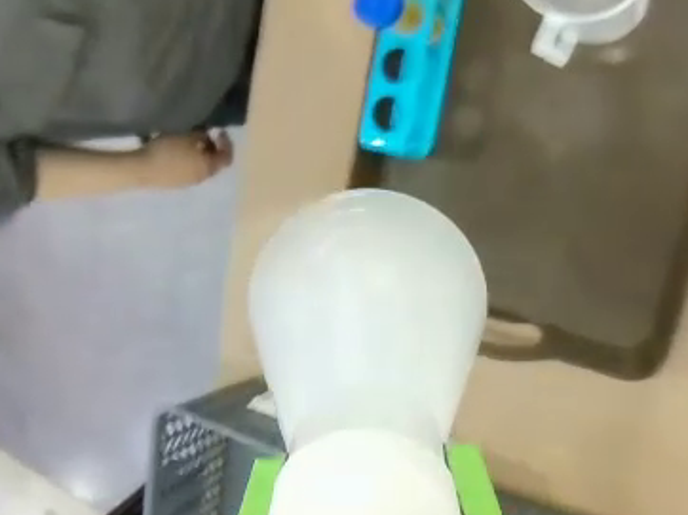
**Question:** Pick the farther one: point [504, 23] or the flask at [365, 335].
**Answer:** point [504, 23]

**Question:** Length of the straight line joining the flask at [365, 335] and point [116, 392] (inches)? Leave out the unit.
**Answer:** 80.3

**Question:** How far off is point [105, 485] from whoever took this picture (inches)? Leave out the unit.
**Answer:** 84.0

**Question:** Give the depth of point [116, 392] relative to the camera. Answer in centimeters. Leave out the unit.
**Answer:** 204.4

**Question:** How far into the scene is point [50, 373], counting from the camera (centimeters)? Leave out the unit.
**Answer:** 217.7

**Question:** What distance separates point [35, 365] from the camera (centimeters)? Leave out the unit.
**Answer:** 221.2

